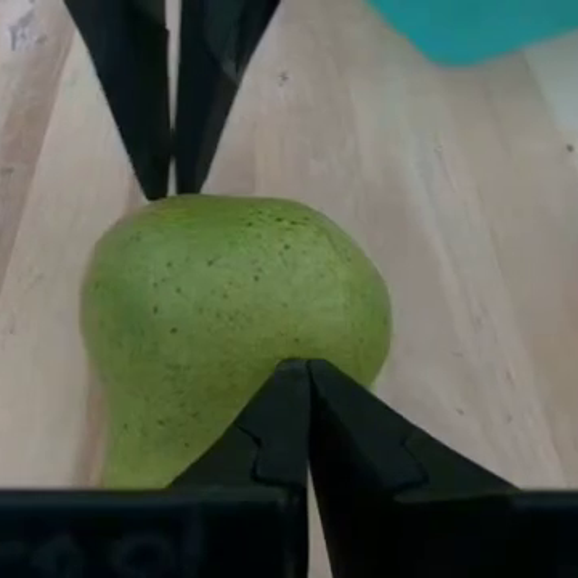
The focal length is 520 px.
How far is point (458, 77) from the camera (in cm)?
25.6
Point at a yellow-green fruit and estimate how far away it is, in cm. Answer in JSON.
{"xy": [233, 283], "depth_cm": 11.5}
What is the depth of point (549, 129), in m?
0.236
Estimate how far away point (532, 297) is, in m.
0.189
